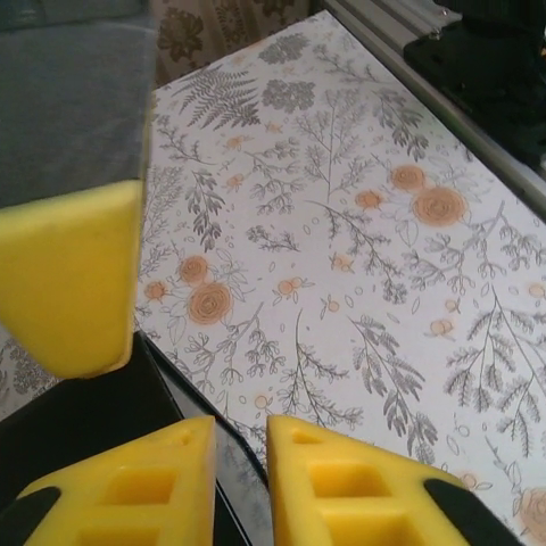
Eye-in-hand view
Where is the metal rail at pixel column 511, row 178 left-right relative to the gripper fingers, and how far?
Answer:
Right: 22.1 cm
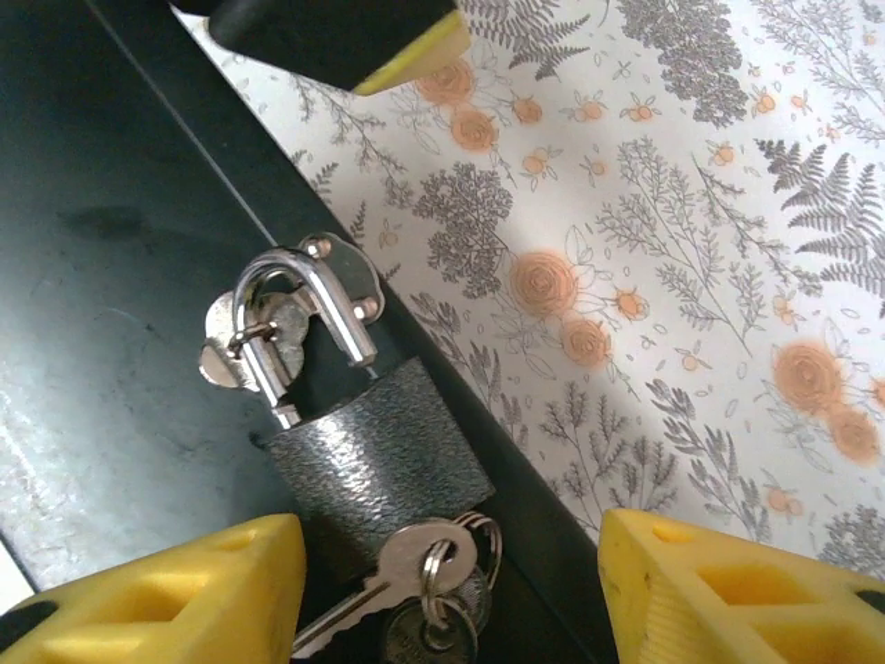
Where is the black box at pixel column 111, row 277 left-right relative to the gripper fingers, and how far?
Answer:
Left: 7.0 cm
